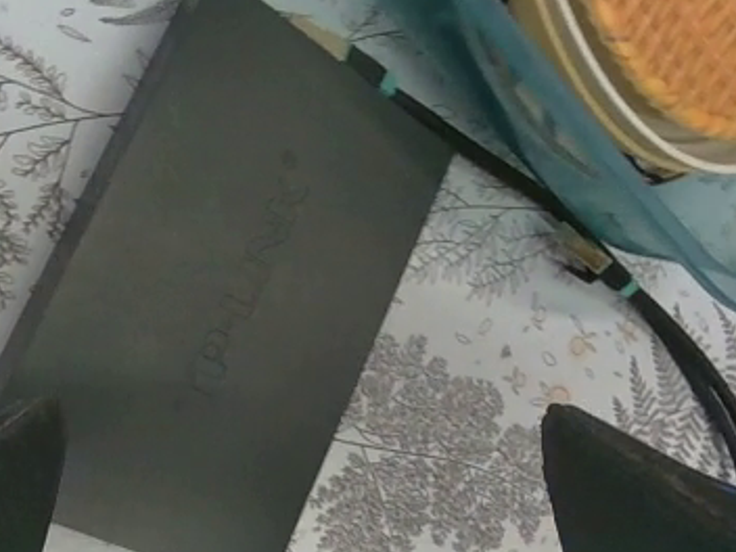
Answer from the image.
depth reading for the switch located at [220, 274] = 23.6 cm.
less depth (the point at [136, 325] vs the point at [366, 74]) = The point at [136, 325].
sensor-to-point at [628, 486] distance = 11.2 cm.
